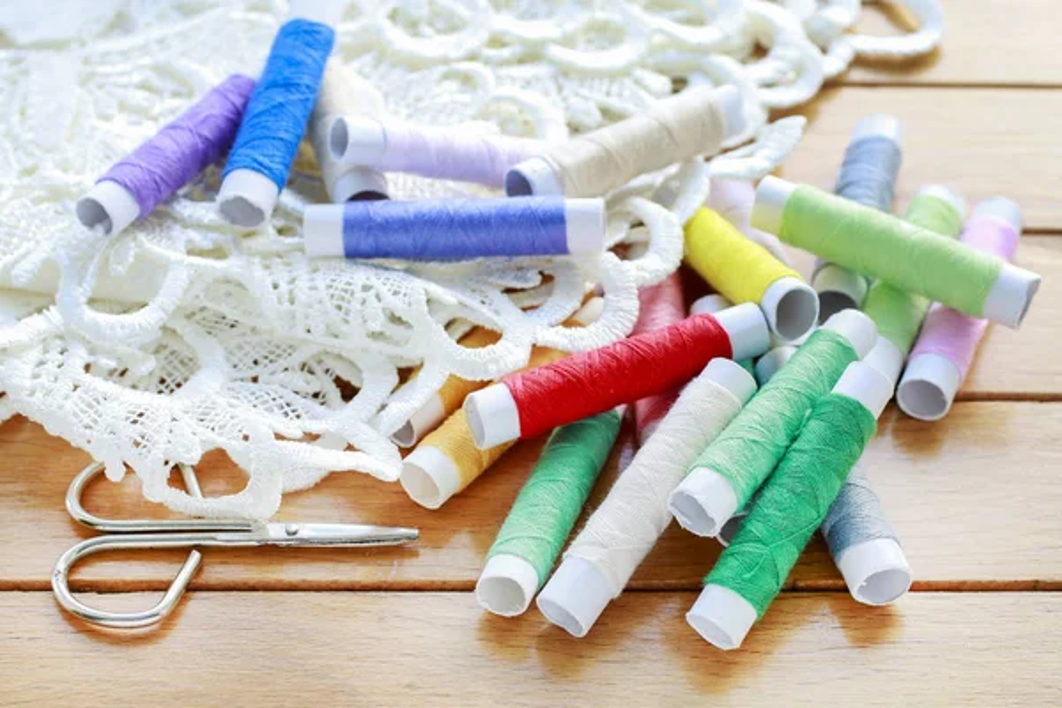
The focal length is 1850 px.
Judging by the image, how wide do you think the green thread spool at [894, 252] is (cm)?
1.3 centimetres
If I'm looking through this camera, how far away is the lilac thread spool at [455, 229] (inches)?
15.4 inches
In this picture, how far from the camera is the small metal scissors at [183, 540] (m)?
0.351 metres
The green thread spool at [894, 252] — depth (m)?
0.393 metres
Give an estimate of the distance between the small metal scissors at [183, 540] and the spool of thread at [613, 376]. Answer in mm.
89 millimetres
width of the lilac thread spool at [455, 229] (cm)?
1.2 centimetres
